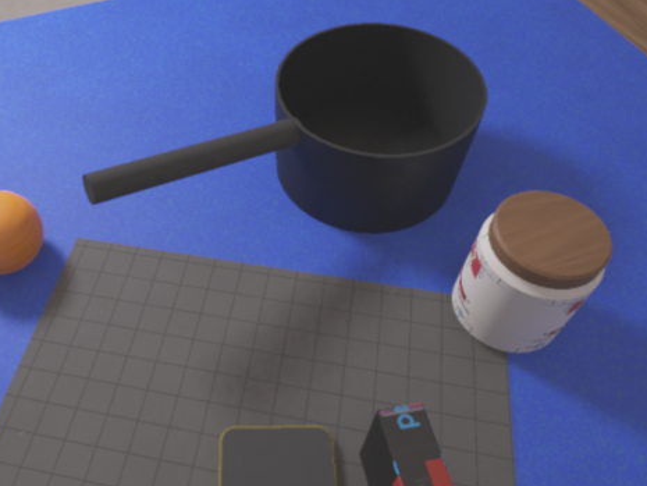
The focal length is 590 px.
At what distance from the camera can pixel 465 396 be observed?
0.441m

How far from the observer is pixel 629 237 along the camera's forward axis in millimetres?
542

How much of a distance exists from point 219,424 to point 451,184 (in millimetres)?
276

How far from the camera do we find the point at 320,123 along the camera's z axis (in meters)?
0.596

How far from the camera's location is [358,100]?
2.004ft

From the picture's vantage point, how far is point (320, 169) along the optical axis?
0.474 meters

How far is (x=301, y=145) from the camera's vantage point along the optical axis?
470 mm

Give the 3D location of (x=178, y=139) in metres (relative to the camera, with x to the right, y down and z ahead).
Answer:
(-0.144, -0.103, 0.574)

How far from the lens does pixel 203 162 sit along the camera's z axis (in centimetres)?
41.7

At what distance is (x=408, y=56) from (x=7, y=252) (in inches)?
15.37

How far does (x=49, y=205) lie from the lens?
51.3 centimetres

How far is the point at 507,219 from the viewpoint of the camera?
1.344 feet

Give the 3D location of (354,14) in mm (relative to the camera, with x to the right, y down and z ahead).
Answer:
(35, -273, 718)

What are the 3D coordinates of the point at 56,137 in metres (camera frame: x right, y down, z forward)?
(-0.268, -0.107, 0.565)
